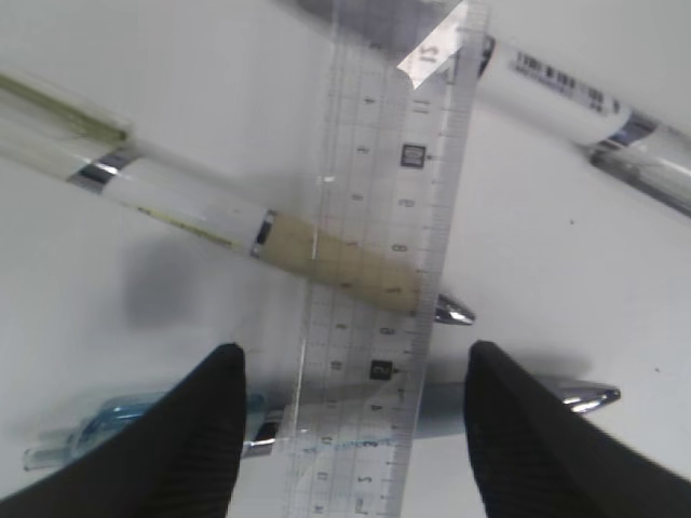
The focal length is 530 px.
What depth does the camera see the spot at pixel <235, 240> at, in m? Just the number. 0.113
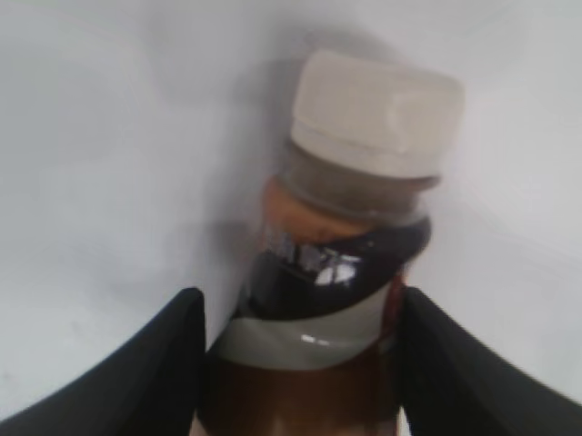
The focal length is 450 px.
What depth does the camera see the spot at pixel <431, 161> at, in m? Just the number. 0.123
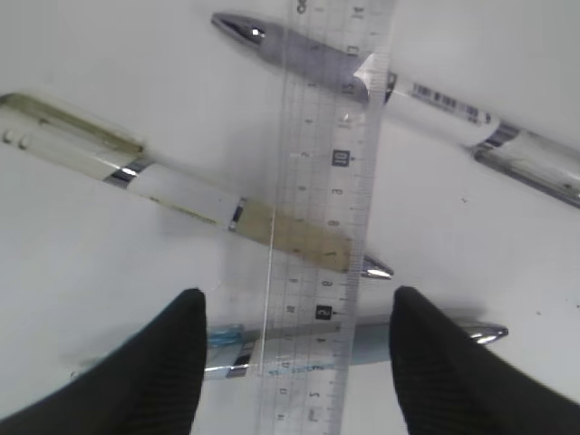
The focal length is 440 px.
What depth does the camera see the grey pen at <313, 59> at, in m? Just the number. 0.124
